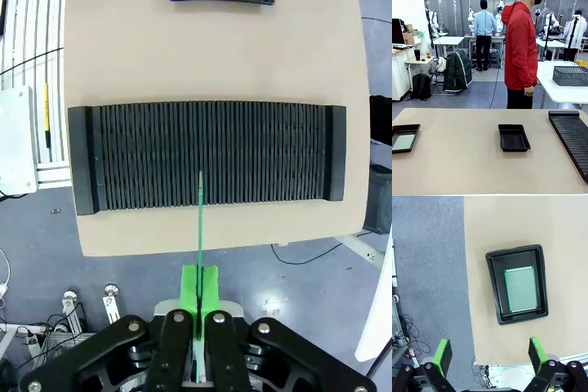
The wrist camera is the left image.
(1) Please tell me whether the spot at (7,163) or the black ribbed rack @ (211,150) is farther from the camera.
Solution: The spot at (7,163)
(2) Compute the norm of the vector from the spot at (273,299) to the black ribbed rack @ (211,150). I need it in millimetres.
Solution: 1448 millimetres
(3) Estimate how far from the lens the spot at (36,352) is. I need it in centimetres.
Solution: 141.1 centimetres
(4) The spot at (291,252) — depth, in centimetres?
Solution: 161.0 centimetres
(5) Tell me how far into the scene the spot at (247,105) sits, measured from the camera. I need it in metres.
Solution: 0.480 metres
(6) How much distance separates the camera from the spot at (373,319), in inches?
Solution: 26.3 inches
